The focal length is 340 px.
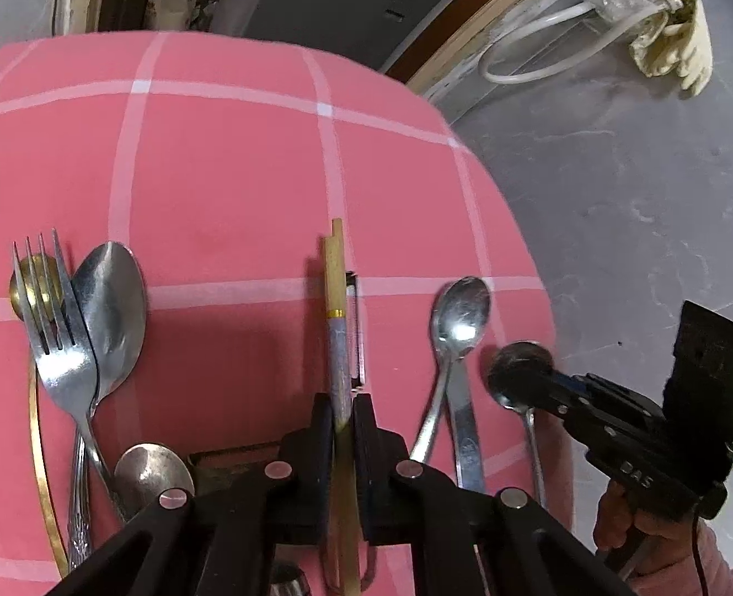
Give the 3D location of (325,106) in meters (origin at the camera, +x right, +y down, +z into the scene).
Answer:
(-0.022, -0.112, 0.174)

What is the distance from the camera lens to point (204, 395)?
0.114m

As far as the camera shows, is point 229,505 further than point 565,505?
No

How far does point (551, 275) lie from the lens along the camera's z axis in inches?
23.57

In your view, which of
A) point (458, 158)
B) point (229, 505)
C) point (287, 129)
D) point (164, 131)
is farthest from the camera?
point (458, 158)

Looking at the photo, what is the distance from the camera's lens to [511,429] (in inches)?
7.07

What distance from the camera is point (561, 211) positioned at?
22.28 inches

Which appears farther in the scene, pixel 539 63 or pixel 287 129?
pixel 539 63

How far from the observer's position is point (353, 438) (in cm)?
10.4

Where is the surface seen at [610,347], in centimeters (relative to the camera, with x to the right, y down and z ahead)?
(44.8, 8.2, 49.8)

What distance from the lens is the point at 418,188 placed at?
0.643ft

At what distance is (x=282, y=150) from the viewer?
153 millimetres

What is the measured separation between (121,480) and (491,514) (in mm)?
115

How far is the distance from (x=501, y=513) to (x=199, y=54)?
24.1cm

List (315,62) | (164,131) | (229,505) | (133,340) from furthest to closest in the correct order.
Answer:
1. (315,62)
2. (164,131)
3. (133,340)
4. (229,505)

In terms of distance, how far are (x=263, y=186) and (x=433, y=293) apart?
0.103 m

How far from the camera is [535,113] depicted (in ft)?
1.869

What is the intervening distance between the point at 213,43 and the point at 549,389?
0.948 ft

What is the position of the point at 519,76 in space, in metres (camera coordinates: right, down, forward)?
(0.313, -0.443, 0.524)

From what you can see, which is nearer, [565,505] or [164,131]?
[164,131]

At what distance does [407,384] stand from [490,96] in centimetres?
75.8

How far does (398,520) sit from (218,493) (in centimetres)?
4.2

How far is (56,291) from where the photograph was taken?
0.273 ft
